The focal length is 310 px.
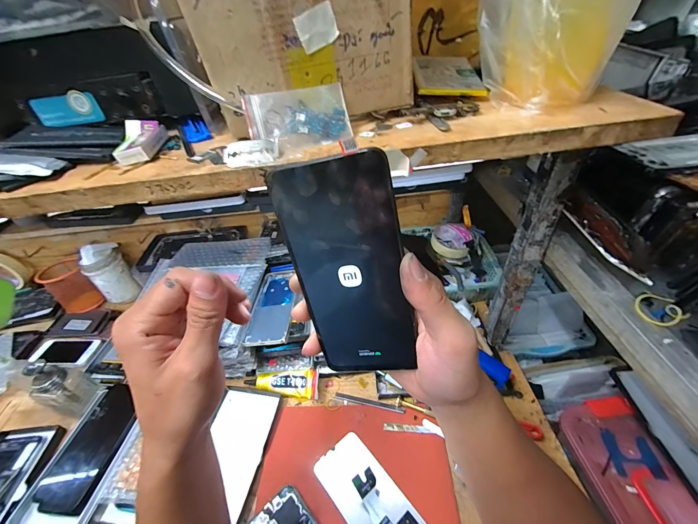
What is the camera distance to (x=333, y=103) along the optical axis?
0.832 ft

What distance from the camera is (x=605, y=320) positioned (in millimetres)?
318

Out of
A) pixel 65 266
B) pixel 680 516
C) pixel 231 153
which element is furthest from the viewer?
pixel 65 266

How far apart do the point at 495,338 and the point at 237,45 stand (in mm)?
536

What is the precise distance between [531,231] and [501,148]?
0.186 meters

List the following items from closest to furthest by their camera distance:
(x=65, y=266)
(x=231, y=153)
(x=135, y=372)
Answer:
(x=135, y=372), (x=231, y=153), (x=65, y=266)

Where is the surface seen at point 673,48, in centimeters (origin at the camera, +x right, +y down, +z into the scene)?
(41.5, -27.2, 39.1)

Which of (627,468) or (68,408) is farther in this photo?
(68,408)

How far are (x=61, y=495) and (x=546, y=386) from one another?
745 millimetres

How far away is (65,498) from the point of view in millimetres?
390

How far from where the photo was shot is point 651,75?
40.2 centimetres

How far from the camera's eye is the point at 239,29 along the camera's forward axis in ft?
0.737

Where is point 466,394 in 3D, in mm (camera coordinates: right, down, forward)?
(77, 87, 201)

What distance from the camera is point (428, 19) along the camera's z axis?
349mm

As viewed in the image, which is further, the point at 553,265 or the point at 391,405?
the point at 391,405

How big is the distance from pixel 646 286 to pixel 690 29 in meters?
0.404

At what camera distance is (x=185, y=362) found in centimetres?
18.8

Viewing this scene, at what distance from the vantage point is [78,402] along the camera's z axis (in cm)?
50.8

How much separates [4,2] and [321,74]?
24.3 cm

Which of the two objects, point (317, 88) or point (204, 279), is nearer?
point (204, 279)

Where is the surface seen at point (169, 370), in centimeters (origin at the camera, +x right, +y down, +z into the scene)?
(-11.1, 6.7, 18.8)

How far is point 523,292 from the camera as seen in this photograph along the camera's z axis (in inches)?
17.78

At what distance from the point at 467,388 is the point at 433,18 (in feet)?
1.283
